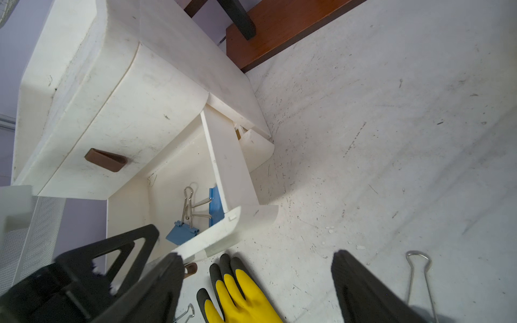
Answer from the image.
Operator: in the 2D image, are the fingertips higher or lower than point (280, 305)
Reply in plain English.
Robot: In the 2D image, the fingertips appear higher than point (280, 305).
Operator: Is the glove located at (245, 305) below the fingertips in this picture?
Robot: Yes.
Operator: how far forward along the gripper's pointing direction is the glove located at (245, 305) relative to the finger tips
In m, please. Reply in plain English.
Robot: The along-axis distance from the fingertips to the glove located at (245, 305) works out to 0.083 m.
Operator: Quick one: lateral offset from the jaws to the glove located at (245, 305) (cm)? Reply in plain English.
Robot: To line the gripper up with the glove located at (245, 305), it needs to move 1.5 cm to the left.
